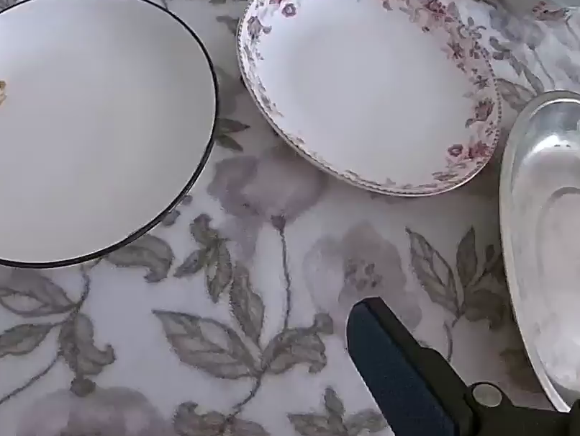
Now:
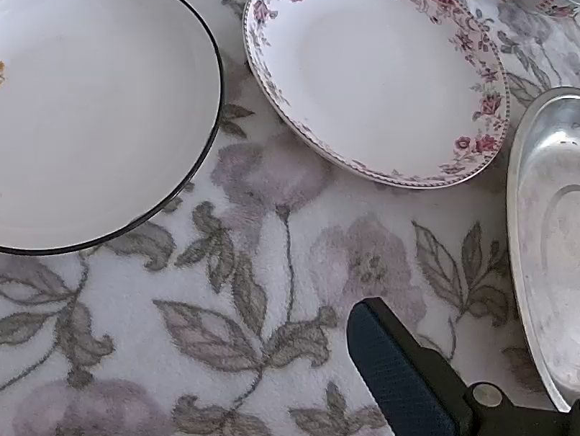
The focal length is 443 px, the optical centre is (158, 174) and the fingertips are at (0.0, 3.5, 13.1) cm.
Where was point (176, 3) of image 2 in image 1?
[171, 22]
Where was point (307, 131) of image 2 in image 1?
[301, 143]
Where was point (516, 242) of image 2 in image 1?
[510, 246]
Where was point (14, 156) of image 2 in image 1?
[16, 173]
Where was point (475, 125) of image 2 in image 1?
[467, 132]
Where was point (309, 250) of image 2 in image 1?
[304, 259]
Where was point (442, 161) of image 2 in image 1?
[435, 168]
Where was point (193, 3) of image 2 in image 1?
[188, 21]
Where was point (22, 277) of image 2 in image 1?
[26, 289]
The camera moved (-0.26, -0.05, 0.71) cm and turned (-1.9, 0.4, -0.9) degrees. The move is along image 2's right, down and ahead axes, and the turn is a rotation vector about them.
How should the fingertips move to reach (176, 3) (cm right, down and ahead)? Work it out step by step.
Same point in image 1: (171, 22)
Lens distortion: small
Corrected for the turn = (171, 22) rotated by (1.9, -0.4, 0.9) degrees = (171, 6)
Parallax in x = 171 - 176 = -5 px, too small to triangulate
Depth: about 24.7 cm
Right of the camera: about 1.1 cm
Down from the camera: about -10.0 cm
Offset = (right, down, depth) - fingertips = (1.1, -10.0, 24.7) - (0.0, 3.5, 13.1) = (1.1, -13.5, 11.6) cm
Between the fingers? no
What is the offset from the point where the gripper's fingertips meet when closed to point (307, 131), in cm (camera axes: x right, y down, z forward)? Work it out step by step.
Same point in image 1: (301, 143)
Lens distortion: small
Corrected for the turn = (301, 143) rotated by (1.9, -0.4, 0.9) degrees = (299, 131)
Parallax in x = 299 - 307 = -8 px, too small to triangulate
Depth: about 22.1 cm
Right of the camera: about 7.8 cm
Down from the camera: about -2.2 cm
Offset = (right, down, depth) - fingertips = (7.8, -2.2, 22.1) - (0.0, 3.5, 13.1) = (7.8, -5.7, 9.0) cm
Between the fingers? no
